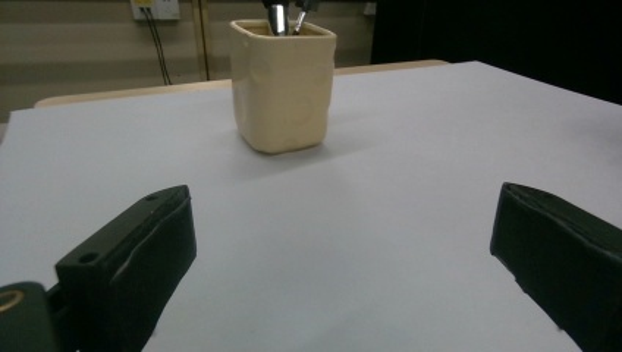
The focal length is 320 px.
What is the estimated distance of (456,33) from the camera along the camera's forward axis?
130.9cm

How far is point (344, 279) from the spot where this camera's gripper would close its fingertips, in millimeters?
102

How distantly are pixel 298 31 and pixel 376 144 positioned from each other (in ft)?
0.466

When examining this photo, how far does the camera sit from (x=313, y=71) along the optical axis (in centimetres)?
27.7

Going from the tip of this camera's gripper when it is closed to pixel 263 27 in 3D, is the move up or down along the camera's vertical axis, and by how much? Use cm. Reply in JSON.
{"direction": "up", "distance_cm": 15.4}

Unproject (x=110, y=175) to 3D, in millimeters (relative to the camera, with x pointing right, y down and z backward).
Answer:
(-172, -1, -270)

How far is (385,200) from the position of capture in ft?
0.876

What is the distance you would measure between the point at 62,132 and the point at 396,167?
34.2 cm

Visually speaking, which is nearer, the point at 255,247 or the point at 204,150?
the point at 255,247

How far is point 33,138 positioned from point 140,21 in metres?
1.141

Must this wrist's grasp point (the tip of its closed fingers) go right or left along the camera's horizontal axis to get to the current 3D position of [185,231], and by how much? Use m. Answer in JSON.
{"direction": "left", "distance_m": 0.044}

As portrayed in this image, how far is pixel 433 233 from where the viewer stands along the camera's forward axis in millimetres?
236

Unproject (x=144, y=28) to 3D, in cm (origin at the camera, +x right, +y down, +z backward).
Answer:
(-65.7, -58.0, -124.2)

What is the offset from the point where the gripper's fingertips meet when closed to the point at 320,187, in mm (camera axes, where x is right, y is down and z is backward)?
(-2, 2, -163)

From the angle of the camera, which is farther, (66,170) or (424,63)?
(424,63)

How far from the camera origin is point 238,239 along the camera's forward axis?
21.9 cm

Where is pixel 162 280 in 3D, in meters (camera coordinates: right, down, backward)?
(-0.035, 0.025, -0.074)

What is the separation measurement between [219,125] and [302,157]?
0.370 ft

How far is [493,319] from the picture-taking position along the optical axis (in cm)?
18.2

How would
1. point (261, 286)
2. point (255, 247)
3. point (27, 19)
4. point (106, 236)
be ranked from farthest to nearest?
point (27, 19) → point (255, 247) → point (261, 286) → point (106, 236)

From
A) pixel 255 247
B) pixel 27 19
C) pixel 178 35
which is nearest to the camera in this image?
pixel 255 247

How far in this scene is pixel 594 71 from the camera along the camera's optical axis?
91.2 centimetres

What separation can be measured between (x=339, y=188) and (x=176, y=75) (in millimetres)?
1365

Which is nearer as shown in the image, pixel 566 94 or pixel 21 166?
pixel 21 166

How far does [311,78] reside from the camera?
0.922 feet

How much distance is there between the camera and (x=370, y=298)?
0.187 meters
